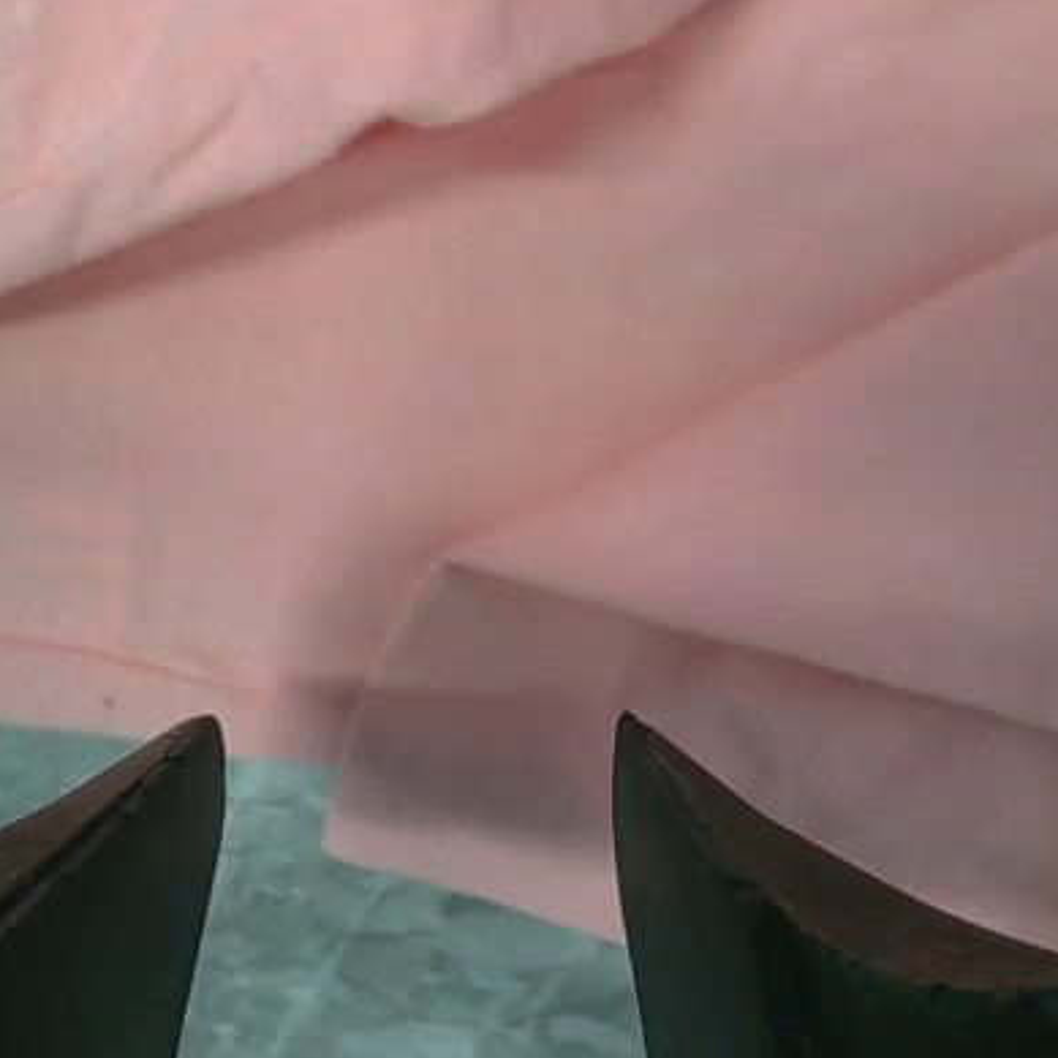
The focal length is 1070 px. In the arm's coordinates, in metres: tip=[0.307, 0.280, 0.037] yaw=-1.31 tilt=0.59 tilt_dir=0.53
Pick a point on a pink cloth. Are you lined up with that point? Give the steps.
Pink cloth: at (800, 390)
Going straight down, the gripper lands at: (445, 692)
Offset right in the picture ≈ 0.051 m
Offset up in the picture ≈ 0.048 m
Picture right, in the arm's axes = (cos(yaw), sin(yaw)) = (cos(-1.31), sin(-1.31)) = (0.258, -0.966)
Picture up, in the arm's axes = (-sin(yaw), cos(yaw)) = (0.966, 0.258)
Move = offset right · picture right + offset up · picture up = 0.051 · (0.258, -0.966) + 0.048 · (0.966, 0.258) = (0.060, -0.037) m
Goal = tip + move = (0.307, 0.280) + (0.060, -0.037) = (0.367, 0.243) m
Distance to move = √(0.060² + (-0.037)²) = 0.070 m
Lined up (within 0.02 m)? 0.070 ≥ 0.02, so no
